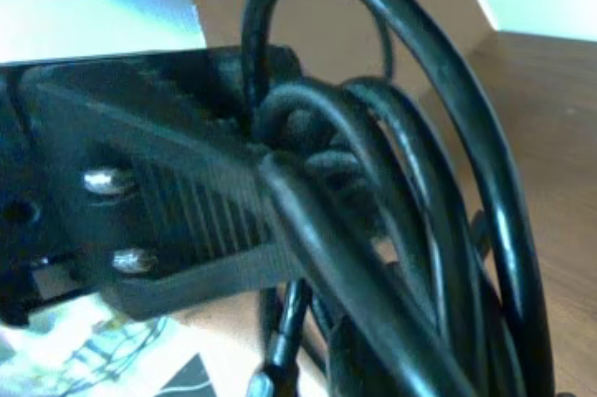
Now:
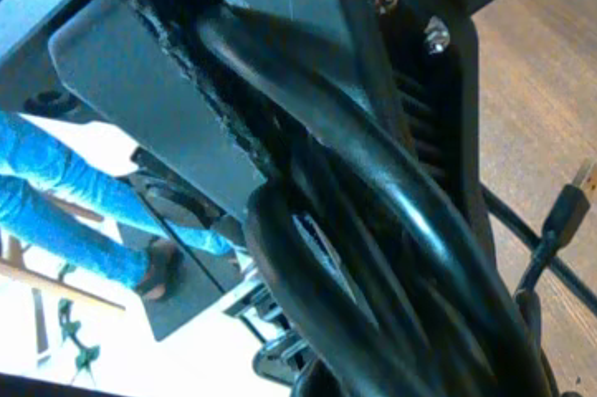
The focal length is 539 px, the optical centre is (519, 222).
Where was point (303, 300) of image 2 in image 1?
on the gripper
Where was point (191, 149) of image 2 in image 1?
moved
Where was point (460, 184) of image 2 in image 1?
moved
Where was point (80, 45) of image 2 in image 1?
moved
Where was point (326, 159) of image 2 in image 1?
moved
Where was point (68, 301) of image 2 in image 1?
out of view
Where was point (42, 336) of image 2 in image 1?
out of view
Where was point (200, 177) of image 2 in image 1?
moved
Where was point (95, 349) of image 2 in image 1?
out of view
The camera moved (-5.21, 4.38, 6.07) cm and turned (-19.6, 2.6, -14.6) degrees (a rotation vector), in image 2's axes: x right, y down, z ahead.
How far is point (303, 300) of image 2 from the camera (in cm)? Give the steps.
Same point in image 1: it moves with the camera, so can't triangulate
Depth ~ 6.8 cm
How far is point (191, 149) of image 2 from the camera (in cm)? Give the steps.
Same point in image 1: it moved, so can't triangulate
Depth ~ 8.4 cm
